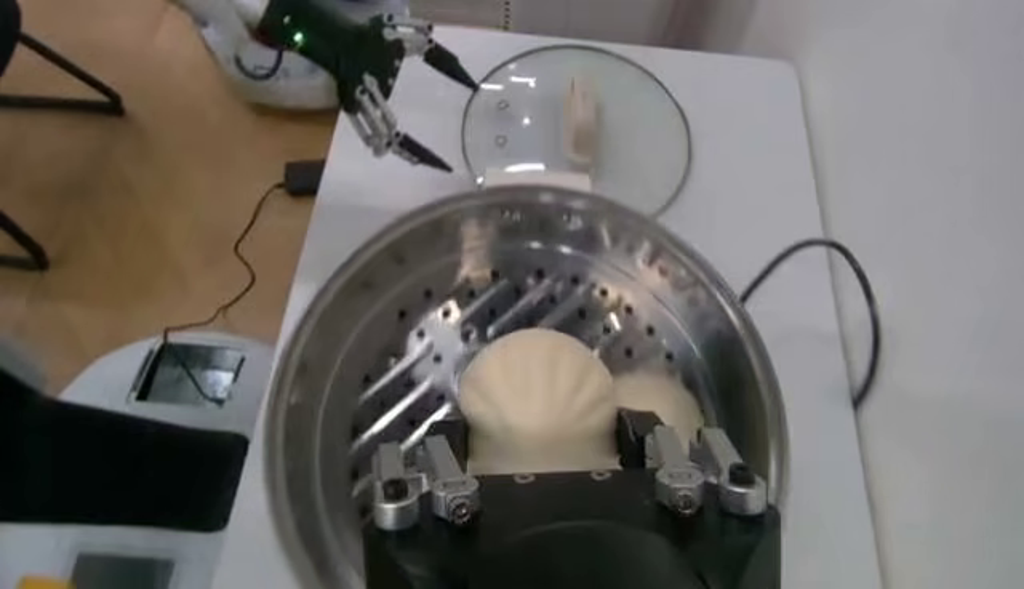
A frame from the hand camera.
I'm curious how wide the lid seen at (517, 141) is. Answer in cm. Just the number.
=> 27.3
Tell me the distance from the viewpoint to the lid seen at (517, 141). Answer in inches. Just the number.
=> 24.8
